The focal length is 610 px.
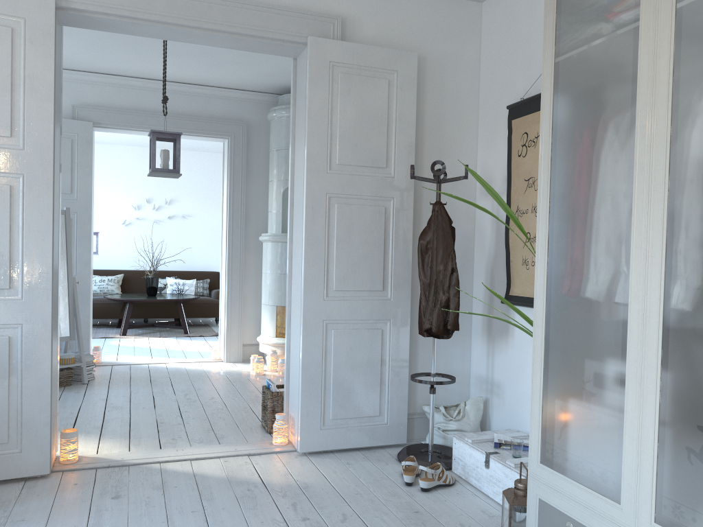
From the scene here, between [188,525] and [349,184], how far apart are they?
194cm

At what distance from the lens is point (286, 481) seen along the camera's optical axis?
305 cm

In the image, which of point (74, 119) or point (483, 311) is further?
point (74, 119)

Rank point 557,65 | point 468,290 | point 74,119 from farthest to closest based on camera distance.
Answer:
point 74,119 > point 557,65 > point 468,290

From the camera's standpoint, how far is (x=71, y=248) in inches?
226

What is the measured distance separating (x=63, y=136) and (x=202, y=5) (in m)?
3.10

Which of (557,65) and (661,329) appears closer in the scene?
(661,329)

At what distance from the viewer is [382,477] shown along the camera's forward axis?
124 inches

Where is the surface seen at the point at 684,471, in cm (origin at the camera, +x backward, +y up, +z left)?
(-337, -109, -185)

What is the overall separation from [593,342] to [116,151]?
315 inches

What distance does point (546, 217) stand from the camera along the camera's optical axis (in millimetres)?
2035

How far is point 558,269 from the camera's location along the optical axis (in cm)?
456

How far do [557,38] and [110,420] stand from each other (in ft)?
14.9

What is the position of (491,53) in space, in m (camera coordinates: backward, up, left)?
(-3.71, 1.35, -0.85)

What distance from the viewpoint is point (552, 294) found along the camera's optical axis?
4548 mm

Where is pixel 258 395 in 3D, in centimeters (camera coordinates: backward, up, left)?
(-489, -97, 75)

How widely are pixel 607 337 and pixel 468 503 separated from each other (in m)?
1.89

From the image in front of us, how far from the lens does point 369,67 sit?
349cm

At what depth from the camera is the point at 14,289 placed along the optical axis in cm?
291

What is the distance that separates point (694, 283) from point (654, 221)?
2.23m

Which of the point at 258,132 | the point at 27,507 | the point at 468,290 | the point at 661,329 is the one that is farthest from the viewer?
the point at 258,132

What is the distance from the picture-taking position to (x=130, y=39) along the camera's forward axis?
483 cm

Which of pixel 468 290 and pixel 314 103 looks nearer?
pixel 314 103
